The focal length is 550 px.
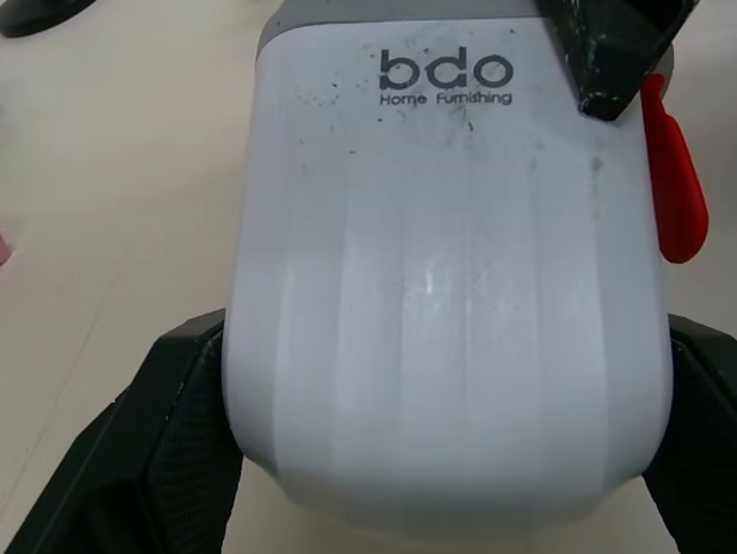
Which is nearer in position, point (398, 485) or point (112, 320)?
point (398, 485)

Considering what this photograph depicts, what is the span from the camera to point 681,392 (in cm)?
7.1

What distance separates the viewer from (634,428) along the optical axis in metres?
0.064

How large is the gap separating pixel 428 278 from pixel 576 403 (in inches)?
0.91

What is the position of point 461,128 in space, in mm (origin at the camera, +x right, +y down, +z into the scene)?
(13, -21, 76)

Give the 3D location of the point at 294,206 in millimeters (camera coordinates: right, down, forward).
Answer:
(-10, -10, 76)

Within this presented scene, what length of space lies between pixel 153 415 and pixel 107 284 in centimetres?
19.6

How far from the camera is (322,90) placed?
0.081m

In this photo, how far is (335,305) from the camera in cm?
6.9

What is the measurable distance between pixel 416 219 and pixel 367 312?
0.014m

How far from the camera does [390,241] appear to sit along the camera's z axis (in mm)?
72

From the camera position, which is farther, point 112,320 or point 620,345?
point 112,320

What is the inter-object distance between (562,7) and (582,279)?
0.038 meters

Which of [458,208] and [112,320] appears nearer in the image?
[458,208]

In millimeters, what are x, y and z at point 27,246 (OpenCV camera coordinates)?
(-166, -15, 269)

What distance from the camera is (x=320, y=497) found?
2.66 inches

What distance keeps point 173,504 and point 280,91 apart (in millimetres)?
59

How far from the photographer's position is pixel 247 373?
69mm

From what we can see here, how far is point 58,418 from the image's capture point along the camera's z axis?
0.199 m

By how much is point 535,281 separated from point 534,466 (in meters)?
0.022

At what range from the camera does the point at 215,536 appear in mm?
73
